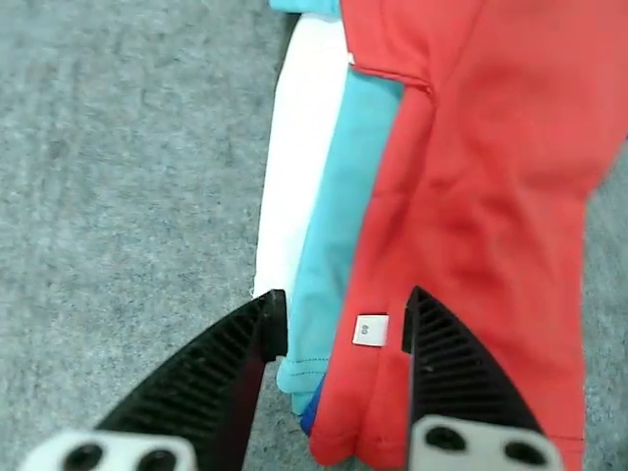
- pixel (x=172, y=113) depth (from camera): 24.5 cm.
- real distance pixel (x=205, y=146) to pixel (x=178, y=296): 8.3 cm.
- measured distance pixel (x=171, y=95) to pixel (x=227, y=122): 3.3 cm.
